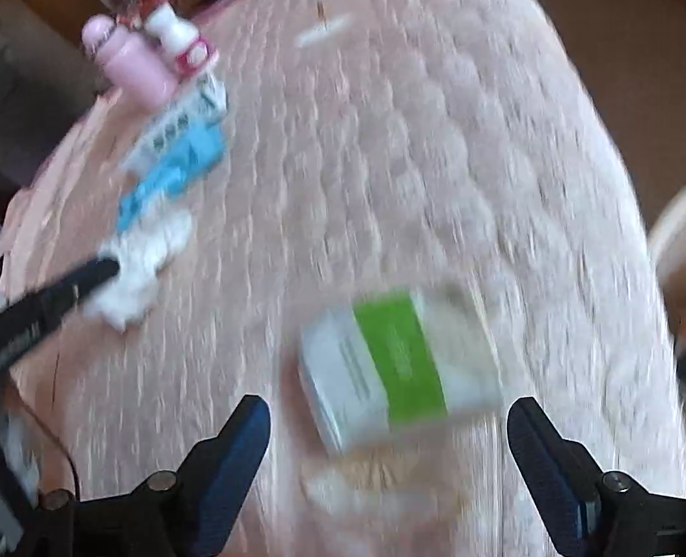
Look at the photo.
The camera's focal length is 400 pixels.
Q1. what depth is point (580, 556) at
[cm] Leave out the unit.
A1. 5.5

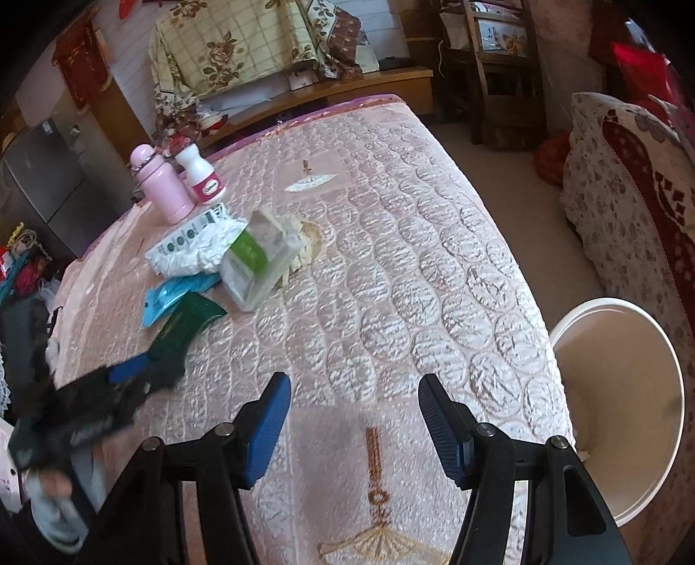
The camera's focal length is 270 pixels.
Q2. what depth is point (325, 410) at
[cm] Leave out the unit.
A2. 15.9

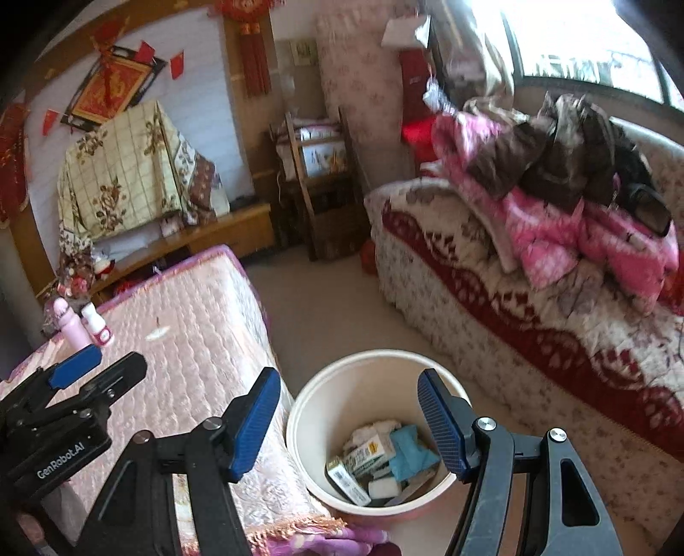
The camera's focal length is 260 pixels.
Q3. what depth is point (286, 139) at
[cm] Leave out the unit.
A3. 124.7

